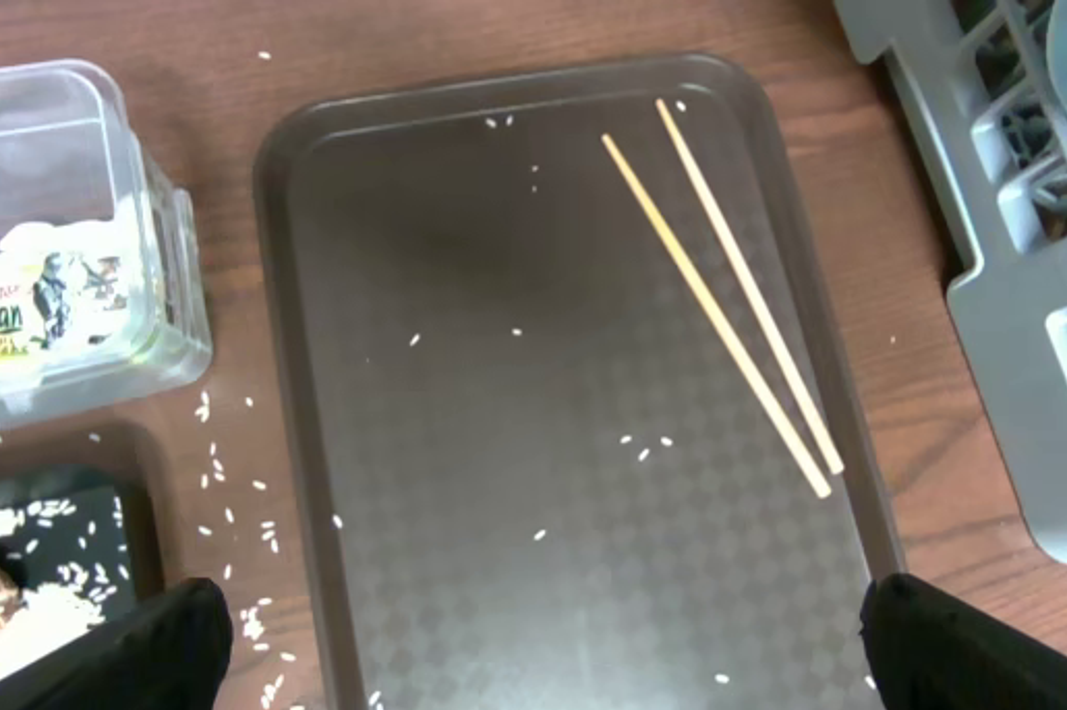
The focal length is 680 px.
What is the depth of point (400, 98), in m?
0.391
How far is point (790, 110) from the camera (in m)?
0.420
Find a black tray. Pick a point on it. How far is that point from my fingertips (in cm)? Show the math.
Where the fingertips would meet: pixel (543, 611), depth ≈ 9.5 cm
Black tray: pixel (653, 628), depth ≈ 34.9 cm
Forward = object depth − fingertip depth = 34.9 − 9.5 = 25.4 cm
Right of the fingertips ≈ 5.4 cm
Down from the fingertips ≈ 9.9 cm
Total distance = √(forward² + right² + down²) = √(25.4² + 5.4² + 9.9²) = 27.8 cm
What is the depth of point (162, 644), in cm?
7.9
